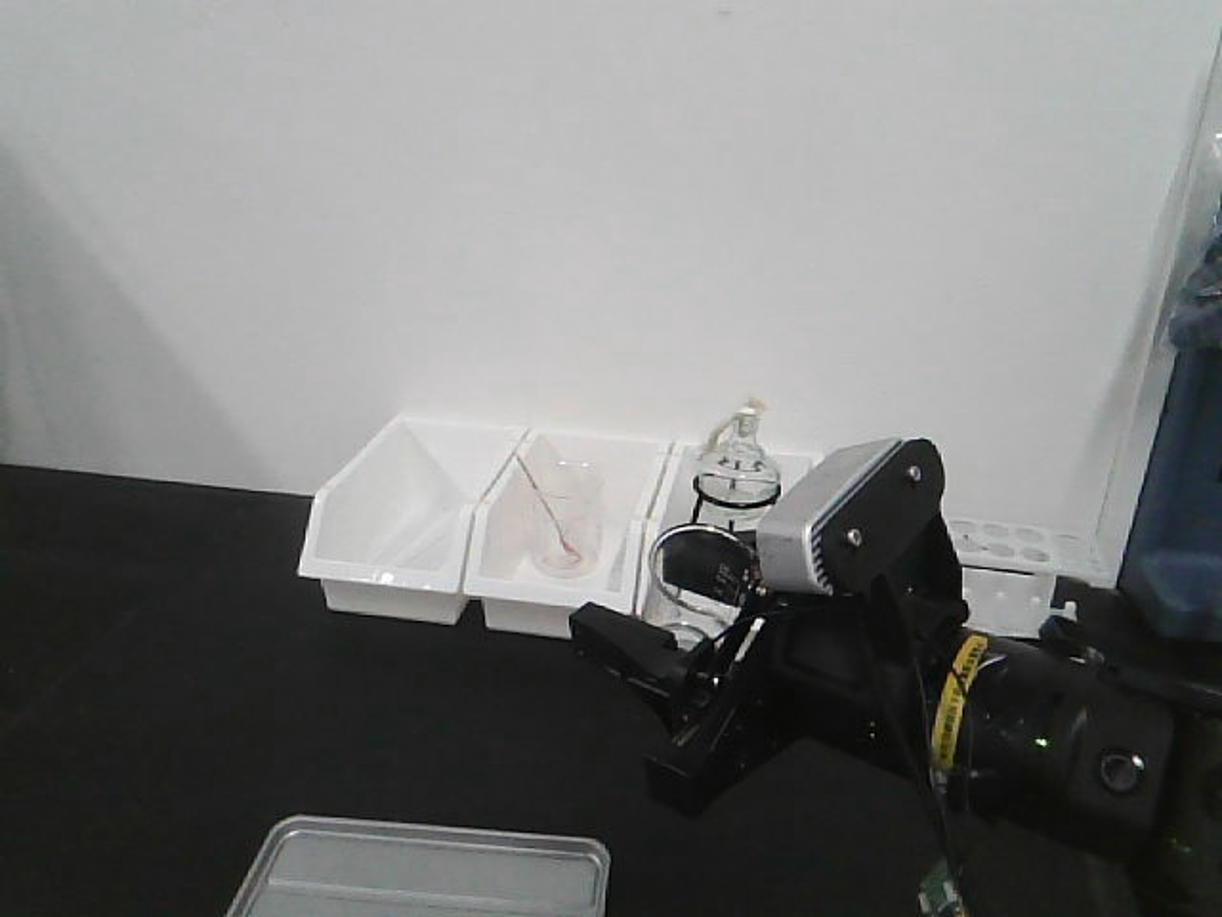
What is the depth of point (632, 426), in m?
1.005
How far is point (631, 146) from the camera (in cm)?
88.8
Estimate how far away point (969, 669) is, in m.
0.308
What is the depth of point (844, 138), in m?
0.847
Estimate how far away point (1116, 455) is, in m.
0.903
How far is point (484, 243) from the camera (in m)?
0.962
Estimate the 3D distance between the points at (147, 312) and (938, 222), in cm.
87.0
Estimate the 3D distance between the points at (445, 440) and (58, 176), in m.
0.514
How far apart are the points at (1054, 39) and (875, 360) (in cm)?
30.8
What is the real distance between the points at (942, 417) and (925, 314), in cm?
10.8
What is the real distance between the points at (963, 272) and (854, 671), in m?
0.653
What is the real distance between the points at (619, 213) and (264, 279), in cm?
41.2
